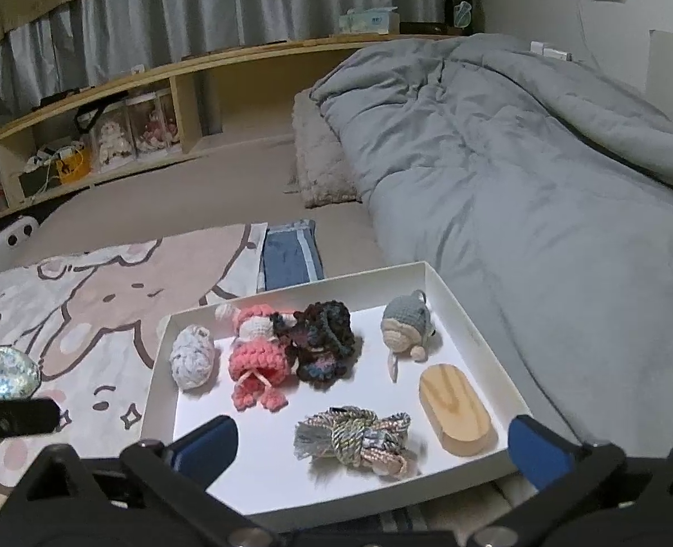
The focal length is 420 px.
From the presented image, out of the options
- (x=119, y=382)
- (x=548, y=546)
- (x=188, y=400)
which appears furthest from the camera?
(x=119, y=382)

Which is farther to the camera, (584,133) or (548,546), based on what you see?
(584,133)

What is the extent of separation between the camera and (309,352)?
40.7 cm

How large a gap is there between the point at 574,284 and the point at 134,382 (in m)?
0.476

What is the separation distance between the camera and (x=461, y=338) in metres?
0.411

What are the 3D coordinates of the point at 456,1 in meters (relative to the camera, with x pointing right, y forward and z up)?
(0.379, 1.179, 0.952)

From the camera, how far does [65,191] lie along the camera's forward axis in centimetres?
116.4

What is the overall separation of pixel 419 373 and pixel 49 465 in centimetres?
36.9

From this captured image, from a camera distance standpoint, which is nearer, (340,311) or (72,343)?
(340,311)

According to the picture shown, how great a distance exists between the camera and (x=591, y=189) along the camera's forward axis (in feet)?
1.414

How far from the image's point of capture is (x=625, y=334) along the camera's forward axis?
24.3cm

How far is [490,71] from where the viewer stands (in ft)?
2.468

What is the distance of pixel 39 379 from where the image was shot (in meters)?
0.447

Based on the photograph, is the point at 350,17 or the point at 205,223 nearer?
the point at 205,223

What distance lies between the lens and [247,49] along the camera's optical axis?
1047 millimetres

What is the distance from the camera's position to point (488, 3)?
1.160 m

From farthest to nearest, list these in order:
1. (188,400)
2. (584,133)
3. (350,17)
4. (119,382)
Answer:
(350,17)
(584,133)
(119,382)
(188,400)

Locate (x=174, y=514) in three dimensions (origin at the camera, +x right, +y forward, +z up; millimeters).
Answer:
(-29, 60, -40)

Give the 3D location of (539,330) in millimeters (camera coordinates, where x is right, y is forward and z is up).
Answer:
(164, 308, -44)

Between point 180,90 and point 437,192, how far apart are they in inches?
36.44

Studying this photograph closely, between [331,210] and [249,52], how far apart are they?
1.933ft

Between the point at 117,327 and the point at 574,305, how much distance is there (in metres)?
0.560

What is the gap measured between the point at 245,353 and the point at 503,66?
73.0 cm
